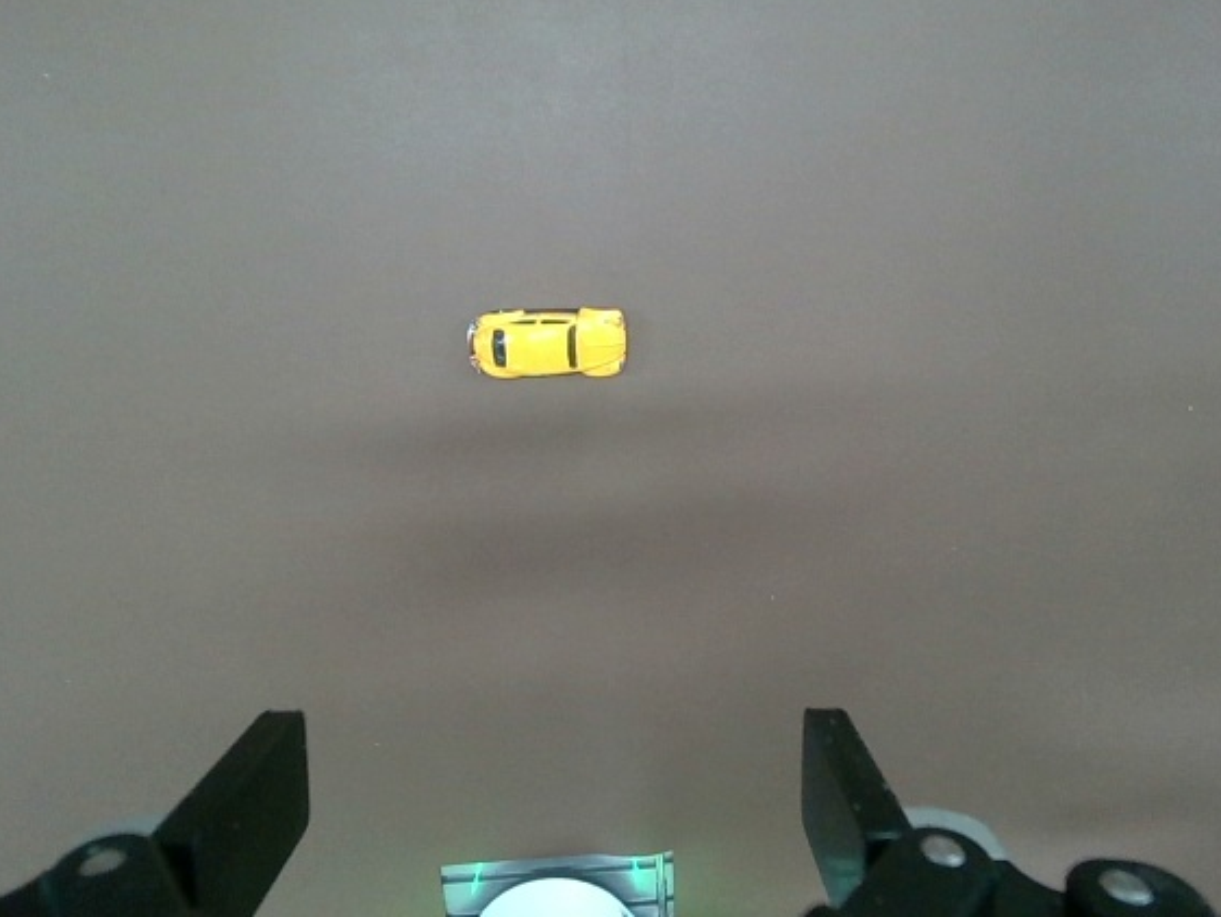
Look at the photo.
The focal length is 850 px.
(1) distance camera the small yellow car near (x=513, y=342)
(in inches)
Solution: The small yellow car near (x=513, y=342) lies at roughly 22.5 inches from the camera.
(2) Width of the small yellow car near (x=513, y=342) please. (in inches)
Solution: The physical width of the small yellow car near (x=513, y=342) comes out to 1.8 inches.
